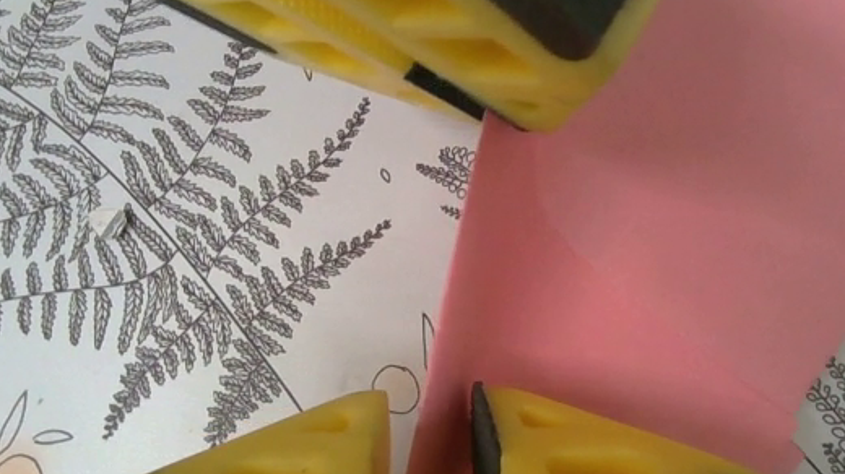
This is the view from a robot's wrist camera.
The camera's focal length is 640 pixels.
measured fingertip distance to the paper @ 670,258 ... 5 centimeters
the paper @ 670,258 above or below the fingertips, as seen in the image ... above
